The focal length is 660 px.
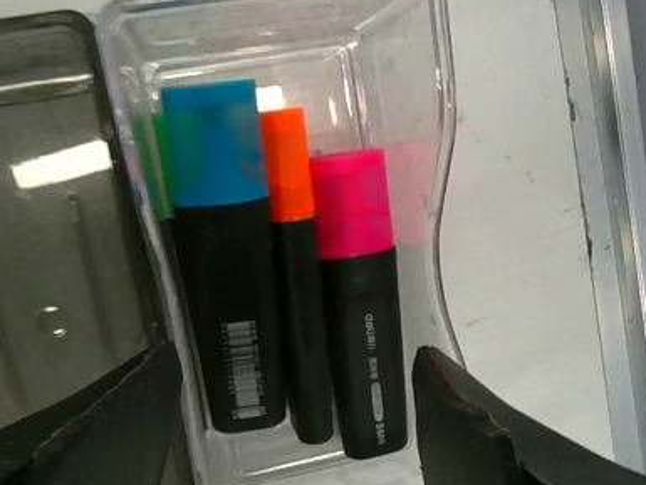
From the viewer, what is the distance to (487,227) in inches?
9.50

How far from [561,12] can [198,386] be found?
181mm

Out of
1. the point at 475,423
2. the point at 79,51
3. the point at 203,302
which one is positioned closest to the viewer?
the point at 475,423

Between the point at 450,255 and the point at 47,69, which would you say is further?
the point at 450,255

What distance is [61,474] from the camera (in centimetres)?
8.0

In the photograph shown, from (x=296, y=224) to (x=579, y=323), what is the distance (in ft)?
0.422

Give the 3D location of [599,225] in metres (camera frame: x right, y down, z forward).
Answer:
(0.107, -0.006, 0.254)

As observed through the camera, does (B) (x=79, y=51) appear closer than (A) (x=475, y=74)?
Yes

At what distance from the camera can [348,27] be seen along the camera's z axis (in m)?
0.217

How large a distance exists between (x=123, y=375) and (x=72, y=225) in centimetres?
10.8

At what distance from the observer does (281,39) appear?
0.216 meters

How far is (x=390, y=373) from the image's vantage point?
0.224 metres

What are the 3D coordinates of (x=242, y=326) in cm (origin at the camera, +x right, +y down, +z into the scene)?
(-2.4, 2.5, 19.4)

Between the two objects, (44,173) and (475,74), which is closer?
(44,173)

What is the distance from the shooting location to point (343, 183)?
0.208 m

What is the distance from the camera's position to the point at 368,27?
22.1 centimetres

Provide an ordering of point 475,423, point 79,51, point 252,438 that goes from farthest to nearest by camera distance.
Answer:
point 252,438 → point 79,51 → point 475,423

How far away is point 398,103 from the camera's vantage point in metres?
0.228

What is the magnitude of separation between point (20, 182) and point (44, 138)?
0.051 feet

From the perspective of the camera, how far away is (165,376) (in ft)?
0.441

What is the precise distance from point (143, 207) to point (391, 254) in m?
0.090

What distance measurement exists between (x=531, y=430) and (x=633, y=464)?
0.708 feet

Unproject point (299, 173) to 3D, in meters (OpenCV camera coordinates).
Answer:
(-0.007, -0.020, 0.196)
